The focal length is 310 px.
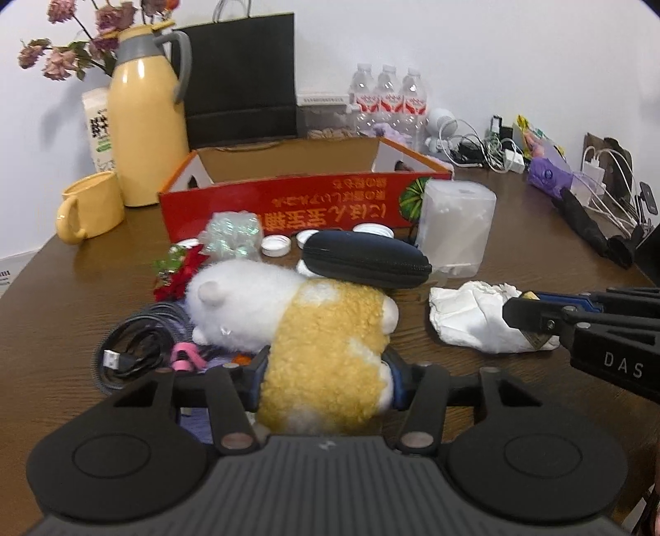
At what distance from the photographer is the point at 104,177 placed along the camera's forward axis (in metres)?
0.380

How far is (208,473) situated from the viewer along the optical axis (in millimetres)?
48

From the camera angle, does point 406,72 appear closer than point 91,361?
No

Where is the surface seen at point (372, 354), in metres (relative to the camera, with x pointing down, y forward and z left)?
(0.032, 0.120, -0.018)

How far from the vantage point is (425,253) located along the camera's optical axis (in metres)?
0.264

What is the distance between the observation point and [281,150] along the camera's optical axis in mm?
479

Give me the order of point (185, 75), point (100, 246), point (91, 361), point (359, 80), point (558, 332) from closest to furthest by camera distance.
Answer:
point (558, 332) → point (91, 361) → point (100, 246) → point (185, 75) → point (359, 80)

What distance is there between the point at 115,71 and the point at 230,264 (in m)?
0.461

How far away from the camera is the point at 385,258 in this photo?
0.155 m

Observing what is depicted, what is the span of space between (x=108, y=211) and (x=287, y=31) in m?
0.447

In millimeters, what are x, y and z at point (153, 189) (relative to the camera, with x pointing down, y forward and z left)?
(-139, 425, 280)

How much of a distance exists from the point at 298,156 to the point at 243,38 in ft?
0.915

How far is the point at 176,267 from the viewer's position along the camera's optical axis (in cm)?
22.0

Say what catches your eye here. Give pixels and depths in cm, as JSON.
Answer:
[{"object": "dark blue zipped case", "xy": [363, 258], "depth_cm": 15.5}, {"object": "open red cardboard box", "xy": [289, 206], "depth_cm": 30.8}, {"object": "yellow-and-white fluffy plush toy", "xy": [326, 351], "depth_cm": 11.5}]

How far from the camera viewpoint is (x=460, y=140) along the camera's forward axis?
702 mm

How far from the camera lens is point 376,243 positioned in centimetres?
15.9

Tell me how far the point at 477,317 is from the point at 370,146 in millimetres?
396

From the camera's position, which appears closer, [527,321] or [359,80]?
[527,321]
